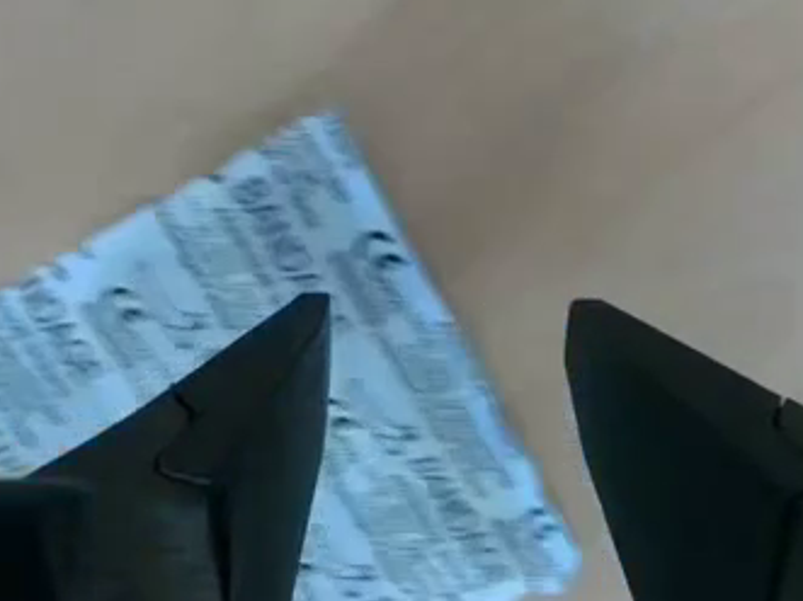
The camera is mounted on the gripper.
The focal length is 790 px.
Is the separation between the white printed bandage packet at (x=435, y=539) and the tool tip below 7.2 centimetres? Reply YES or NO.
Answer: YES.
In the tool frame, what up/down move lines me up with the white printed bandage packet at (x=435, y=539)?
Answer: Down: 4.7 centimetres.
